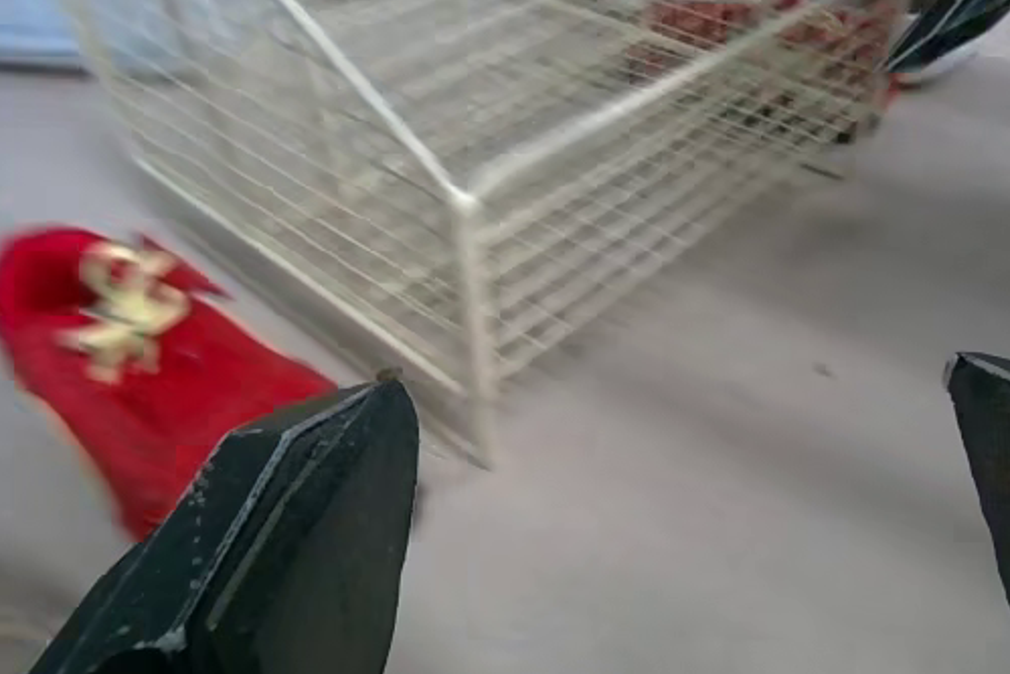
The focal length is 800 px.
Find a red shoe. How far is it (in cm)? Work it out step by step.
Position in the image: (108, 332)
Edge pixels: (51, 408), (212, 282)
Size in the image = √((212 − 51)² + (408 − 282)²) = 204 px
Actual size ≈ 5.8 cm
Distance = focal length × actual size ÷ size in the image = 800 × 5.8 ÷ 204 = 22.7 cm
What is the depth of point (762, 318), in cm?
31.0
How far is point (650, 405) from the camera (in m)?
0.275
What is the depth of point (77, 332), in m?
0.232
